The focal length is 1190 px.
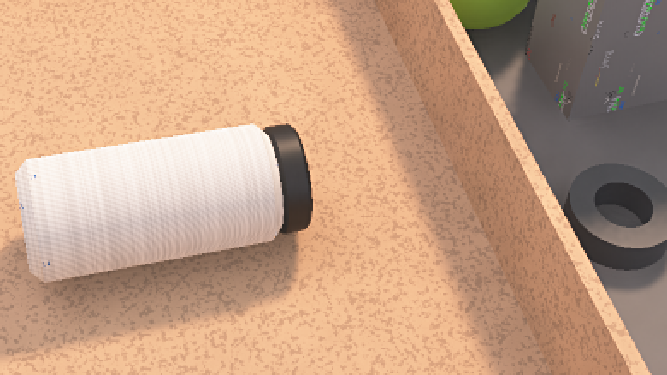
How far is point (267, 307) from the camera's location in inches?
23.65

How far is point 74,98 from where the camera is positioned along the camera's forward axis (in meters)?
0.685

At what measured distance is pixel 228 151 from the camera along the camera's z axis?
0.585 metres

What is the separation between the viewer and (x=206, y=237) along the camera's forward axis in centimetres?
58.5

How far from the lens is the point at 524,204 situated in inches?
23.00

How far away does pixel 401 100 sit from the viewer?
70.5 centimetres

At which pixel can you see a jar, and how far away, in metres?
(161, 199), 0.571 metres

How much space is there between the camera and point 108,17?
73.2 cm

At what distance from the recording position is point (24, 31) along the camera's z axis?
0.718m
